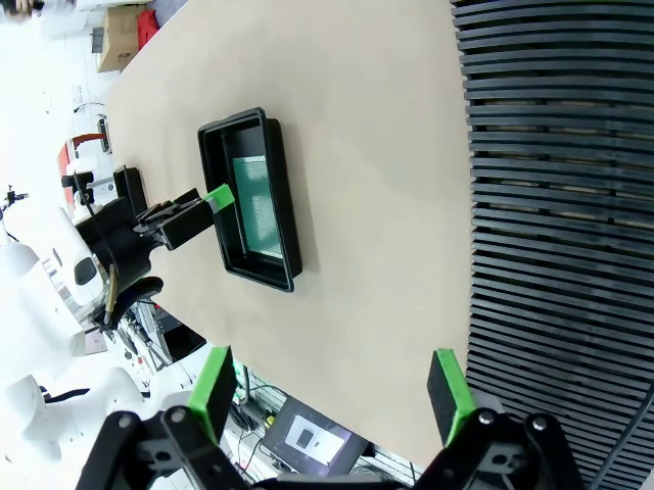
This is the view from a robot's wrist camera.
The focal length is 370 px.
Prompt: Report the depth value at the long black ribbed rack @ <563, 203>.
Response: 0.17 m.

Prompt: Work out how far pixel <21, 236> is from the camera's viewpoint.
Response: That's 2.37 m.

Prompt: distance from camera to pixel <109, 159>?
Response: Looks like 2.93 m.

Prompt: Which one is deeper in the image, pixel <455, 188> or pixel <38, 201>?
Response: Farther: pixel <38, 201>

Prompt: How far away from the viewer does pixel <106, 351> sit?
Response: The camera is 2.67 m from pixel <106, 351>.

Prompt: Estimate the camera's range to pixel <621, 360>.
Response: Estimated at 0.17 m.

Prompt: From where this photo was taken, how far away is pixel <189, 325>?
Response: Around 0.77 m.

